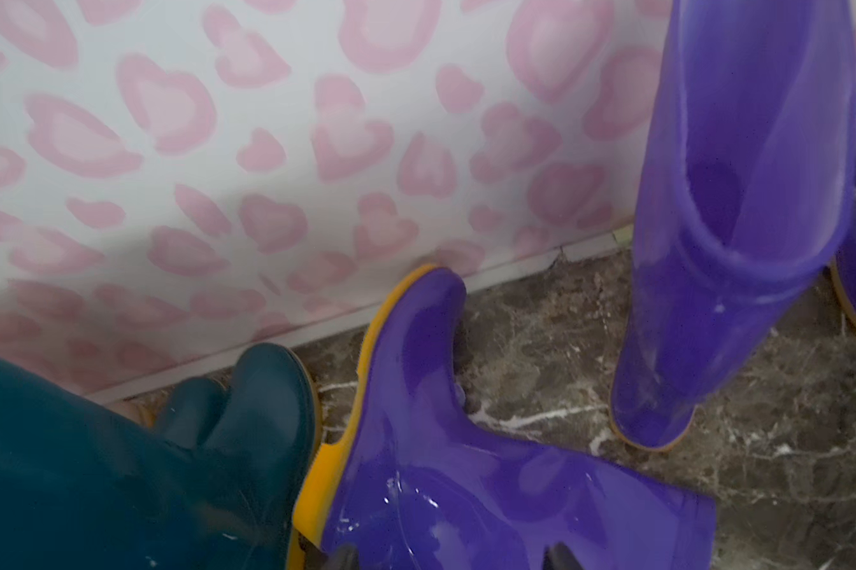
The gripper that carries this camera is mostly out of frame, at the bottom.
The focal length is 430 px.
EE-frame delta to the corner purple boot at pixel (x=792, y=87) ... Right: 9 centimeters, up: 9 centimeters, forward: 7 centimeters
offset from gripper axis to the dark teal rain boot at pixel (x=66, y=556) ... Left: 18 centimeters, down: 9 centimeters
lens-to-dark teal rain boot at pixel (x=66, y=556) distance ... 20 centimeters
